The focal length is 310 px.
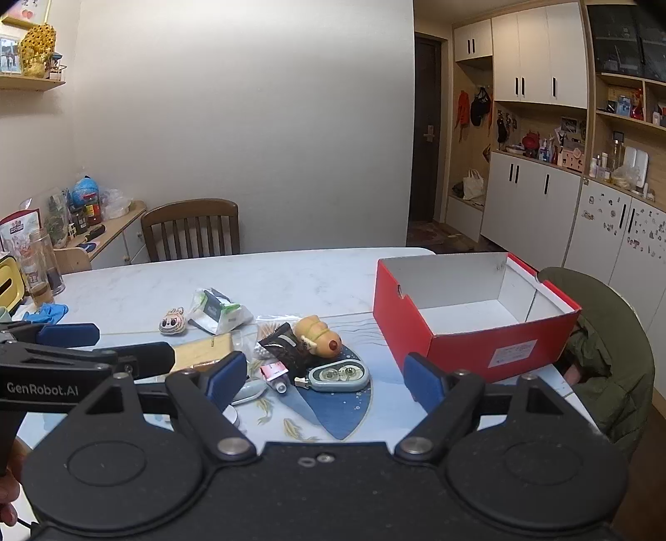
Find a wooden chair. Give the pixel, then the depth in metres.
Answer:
[192,229], 1.282 metres

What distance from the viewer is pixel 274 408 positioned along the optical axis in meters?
0.358

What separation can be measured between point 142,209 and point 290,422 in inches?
48.15

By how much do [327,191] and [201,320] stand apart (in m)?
1.031

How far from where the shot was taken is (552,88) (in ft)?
4.497

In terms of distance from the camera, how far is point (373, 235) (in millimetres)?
1535

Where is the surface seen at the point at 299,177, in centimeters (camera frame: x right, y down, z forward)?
(-12.8, -47.4, 132.1)

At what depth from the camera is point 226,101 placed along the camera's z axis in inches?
42.81

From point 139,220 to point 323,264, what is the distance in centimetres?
92.4

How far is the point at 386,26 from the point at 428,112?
6.345 feet

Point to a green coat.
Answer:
(612, 346)

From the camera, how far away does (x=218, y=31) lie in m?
0.920

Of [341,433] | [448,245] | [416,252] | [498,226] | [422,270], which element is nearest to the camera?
[341,433]

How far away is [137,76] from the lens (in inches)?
36.29

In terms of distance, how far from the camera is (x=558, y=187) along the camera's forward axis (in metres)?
1.598

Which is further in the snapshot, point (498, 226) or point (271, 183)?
point (498, 226)

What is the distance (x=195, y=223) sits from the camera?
1273 millimetres

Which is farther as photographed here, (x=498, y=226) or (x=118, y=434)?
(x=498, y=226)

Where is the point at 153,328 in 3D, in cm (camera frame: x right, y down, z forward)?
(-31.1, 7.9, 48.9)
